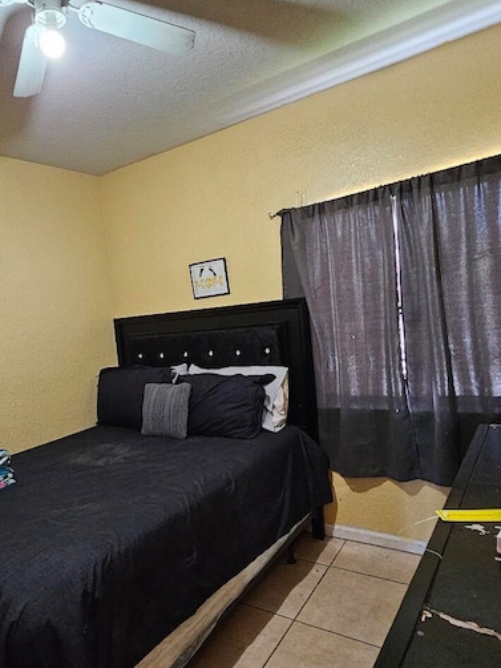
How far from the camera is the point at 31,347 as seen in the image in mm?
2610

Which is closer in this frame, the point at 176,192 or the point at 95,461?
the point at 95,461

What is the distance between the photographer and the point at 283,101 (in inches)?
97.0

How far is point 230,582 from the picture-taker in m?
1.75

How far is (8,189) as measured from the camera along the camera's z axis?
8.39 ft

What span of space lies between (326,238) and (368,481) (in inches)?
52.8

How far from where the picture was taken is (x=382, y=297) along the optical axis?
2296 millimetres

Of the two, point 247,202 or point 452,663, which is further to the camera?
point 247,202

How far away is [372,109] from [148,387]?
190 centimetres

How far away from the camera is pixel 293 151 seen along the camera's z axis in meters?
2.50

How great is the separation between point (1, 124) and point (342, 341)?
2157 mm

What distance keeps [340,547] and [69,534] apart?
5.50 ft

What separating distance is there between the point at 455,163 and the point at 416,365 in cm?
94

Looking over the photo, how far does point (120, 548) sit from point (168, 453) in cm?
84

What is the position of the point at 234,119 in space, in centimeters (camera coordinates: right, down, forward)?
(-12, -126, 260)

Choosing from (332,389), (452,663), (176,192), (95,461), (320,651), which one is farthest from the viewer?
(176,192)

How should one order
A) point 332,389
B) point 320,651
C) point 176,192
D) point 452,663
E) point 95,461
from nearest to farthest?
point 452,663
point 320,651
point 95,461
point 332,389
point 176,192

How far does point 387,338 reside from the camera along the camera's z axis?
2.30 meters

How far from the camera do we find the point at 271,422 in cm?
236

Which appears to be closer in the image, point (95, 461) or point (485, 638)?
point (485, 638)

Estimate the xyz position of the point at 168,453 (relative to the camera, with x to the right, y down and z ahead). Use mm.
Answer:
(-434, 608, 2124)

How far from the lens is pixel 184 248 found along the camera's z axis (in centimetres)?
291

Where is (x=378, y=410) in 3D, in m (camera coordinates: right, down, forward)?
(0.63, 0.41, 2.36)
